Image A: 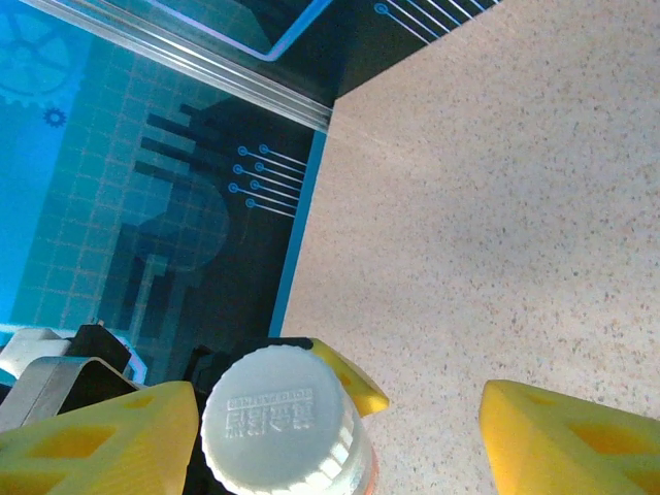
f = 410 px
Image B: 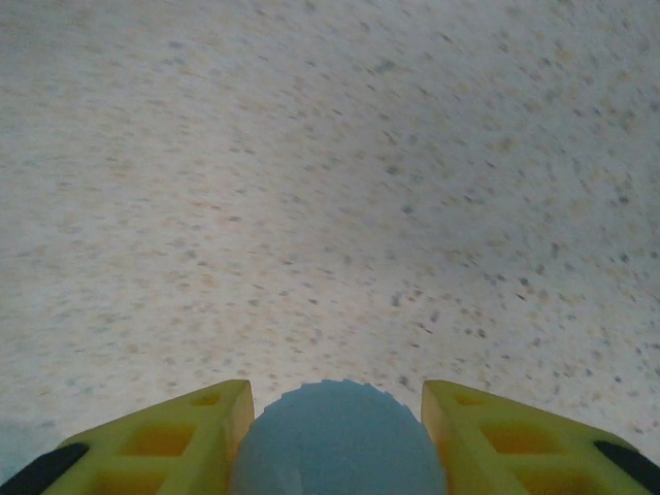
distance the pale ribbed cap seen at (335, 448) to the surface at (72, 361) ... 7.7 inches
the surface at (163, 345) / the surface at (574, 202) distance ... 7.3 inches
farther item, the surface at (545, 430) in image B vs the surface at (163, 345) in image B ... the surface at (163, 345) in image B
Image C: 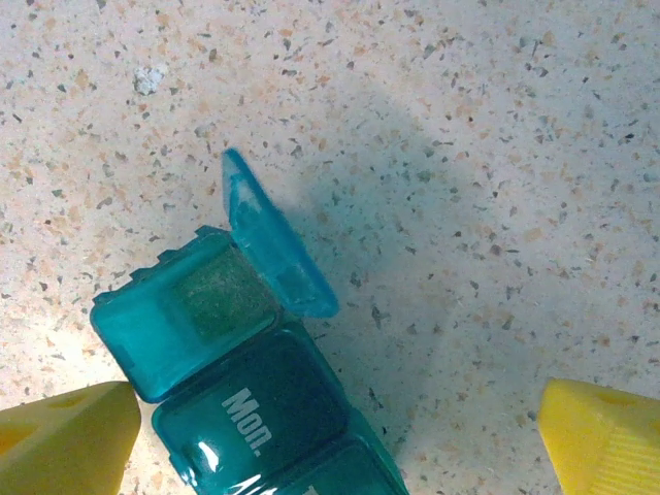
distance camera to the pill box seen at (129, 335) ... 3.5 inches
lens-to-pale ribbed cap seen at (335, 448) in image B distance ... 2.8 inches
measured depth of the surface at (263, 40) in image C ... 4.5 inches
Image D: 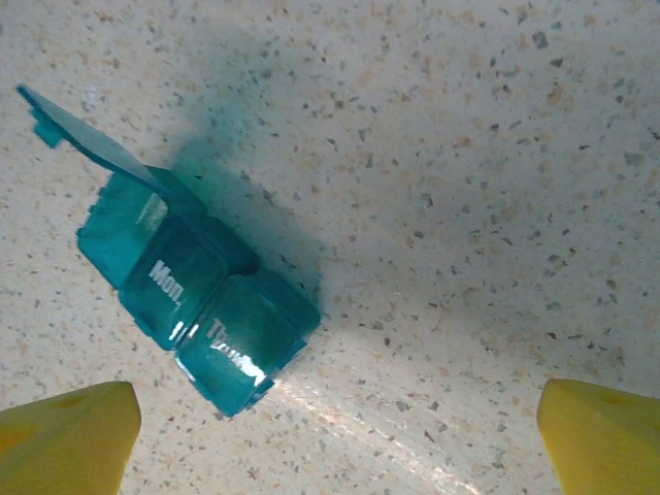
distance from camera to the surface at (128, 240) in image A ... 26.5 inches
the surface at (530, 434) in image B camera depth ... 2.8 inches
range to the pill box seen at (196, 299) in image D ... 4.9 inches
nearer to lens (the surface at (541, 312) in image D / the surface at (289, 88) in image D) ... the surface at (541, 312) in image D
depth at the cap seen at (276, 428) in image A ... 4.2 inches
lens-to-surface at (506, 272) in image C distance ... 4.5 inches
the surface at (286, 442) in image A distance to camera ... 4.1 inches
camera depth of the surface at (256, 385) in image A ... 4.5 inches
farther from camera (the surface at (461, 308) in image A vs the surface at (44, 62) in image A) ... the surface at (44, 62) in image A
